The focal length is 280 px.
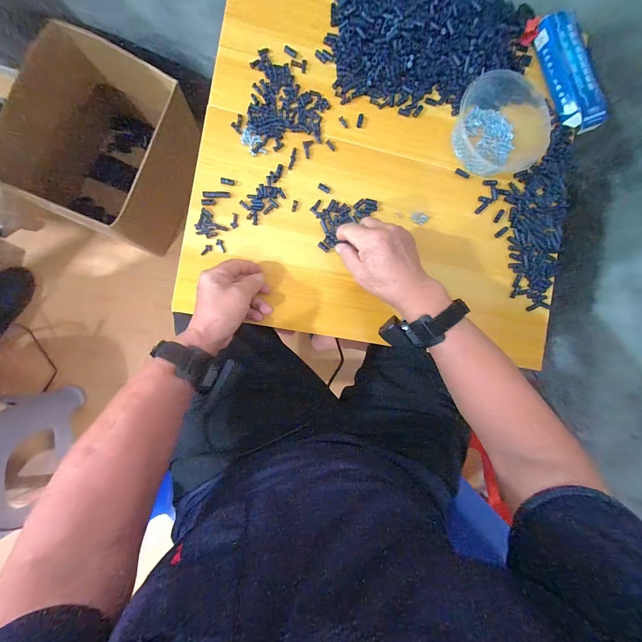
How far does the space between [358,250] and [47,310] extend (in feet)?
3.096

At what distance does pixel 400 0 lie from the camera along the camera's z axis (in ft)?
1.311

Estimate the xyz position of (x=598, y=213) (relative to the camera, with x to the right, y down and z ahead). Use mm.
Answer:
(738, -286, 755)

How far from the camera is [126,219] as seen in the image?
2.684 feet

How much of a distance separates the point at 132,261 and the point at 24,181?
27.3 centimetres

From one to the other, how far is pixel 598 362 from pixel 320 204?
2.734ft

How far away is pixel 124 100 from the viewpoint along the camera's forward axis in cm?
75.5

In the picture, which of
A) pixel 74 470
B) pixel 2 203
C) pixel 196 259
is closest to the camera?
pixel 74 470

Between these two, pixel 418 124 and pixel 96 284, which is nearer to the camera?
pixel 418 124

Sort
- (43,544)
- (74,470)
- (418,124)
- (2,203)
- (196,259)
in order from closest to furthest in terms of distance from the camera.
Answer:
(43,544) < (74,470) < (196,259) < (418,124) < (2,203)

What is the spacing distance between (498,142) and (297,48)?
34.0 centimetres

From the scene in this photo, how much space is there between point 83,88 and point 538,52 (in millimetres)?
959

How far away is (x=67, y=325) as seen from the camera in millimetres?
811

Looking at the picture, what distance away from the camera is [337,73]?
0.424m

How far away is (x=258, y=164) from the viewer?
410mm

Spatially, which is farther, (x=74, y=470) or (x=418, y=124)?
(x=418, y=124)

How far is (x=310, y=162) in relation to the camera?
42.0 cm

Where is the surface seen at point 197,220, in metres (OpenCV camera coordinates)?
(-0.174, -0.141, 0.399)

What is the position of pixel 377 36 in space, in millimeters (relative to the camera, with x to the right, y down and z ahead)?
(82, -412, 411)

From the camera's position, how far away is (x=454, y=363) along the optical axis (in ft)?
1.061

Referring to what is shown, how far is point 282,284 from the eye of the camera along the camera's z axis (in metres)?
0.411

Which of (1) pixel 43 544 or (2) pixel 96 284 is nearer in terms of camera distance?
(1) pixel 43 544

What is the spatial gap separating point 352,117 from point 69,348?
94.4 centimetres
